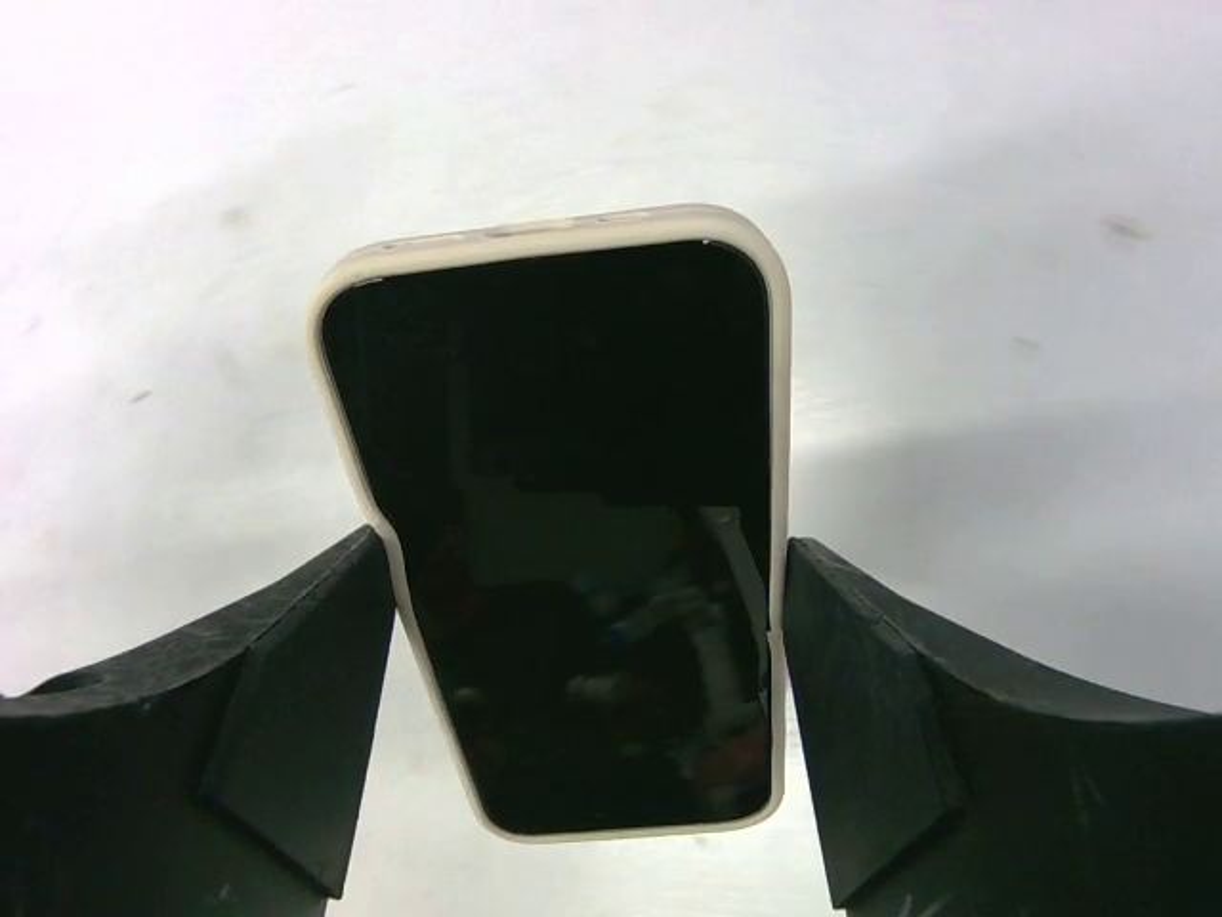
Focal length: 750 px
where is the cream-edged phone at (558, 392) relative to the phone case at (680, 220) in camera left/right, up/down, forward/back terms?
0.7 inches to the left, 0.9 inches down, 0.5 inches forward

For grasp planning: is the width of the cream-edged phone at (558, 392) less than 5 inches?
Yes

